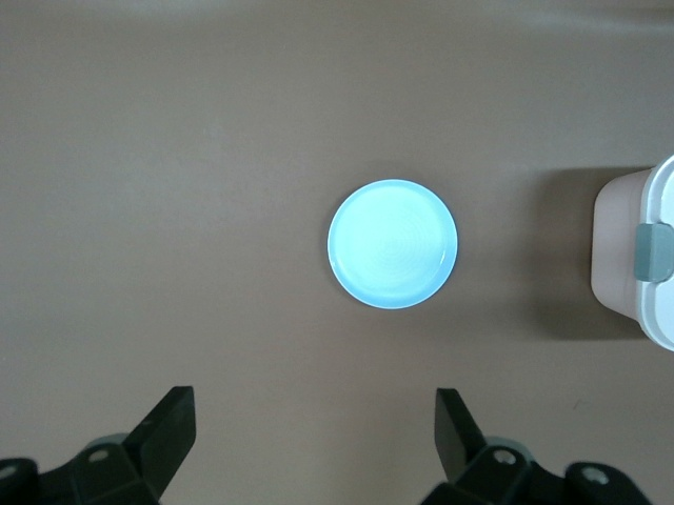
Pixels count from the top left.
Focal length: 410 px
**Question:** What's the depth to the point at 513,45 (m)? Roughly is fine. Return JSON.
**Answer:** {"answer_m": 0.58}

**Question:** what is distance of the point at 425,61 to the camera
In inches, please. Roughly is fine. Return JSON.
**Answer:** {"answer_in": 23}

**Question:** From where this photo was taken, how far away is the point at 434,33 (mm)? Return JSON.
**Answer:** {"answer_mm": 574}

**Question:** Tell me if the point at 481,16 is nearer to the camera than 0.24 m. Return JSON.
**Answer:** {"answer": false}

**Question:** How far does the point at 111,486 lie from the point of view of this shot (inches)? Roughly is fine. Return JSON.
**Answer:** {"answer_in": 4}

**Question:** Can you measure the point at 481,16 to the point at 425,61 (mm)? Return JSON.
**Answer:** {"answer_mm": 100}

